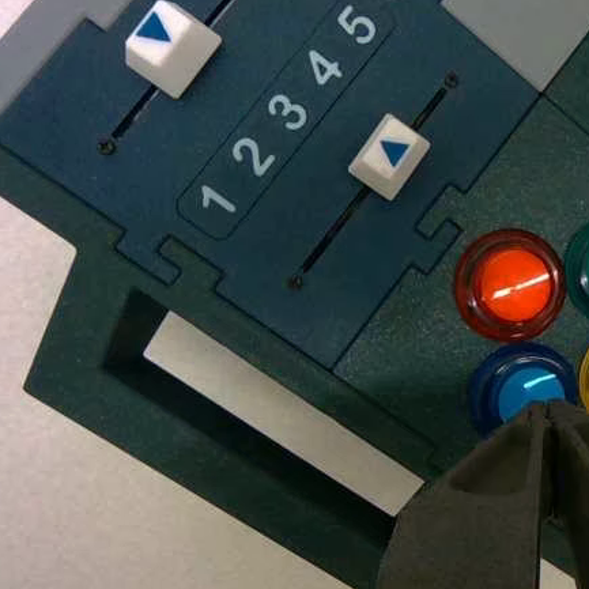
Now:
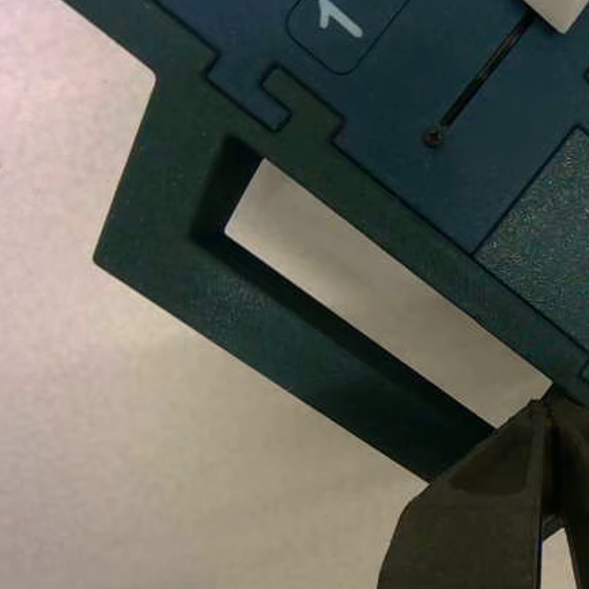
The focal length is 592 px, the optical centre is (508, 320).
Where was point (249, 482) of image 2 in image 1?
[203, 569]
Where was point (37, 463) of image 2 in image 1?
[11, 574]
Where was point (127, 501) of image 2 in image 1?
out of view
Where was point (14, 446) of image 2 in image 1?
out of view
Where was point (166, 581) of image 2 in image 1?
out of view
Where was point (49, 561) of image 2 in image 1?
out of view
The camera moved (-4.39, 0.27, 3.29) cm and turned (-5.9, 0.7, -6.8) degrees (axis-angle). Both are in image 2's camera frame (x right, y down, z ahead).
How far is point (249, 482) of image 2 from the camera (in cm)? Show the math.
Match in image 1: (203, 569)
Lens distortion: small
Corrected for the turn = (203, 569) rotated by (5.9, -0.7, 6.8) degrees = (181, 465)
Parallax in x = 181 − 249 = -68 px
Pixels from centre = 181 − 508 = -327 px
Depth = (focal length × move right − pixels from centre × move ahead) ÷ parallax = (592 × (-4.39) − (-327) × 3.29) ÷ (-68) = (-2598.88 − (-1075.83)) ÷ (-68) = -1523.05 ÷ (-68) = 22.4 cm
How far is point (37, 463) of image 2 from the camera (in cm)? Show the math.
Match in image 1: (11, 574)
Lens distortion: too large to triangulate
Depth ≈ 20.0 cm
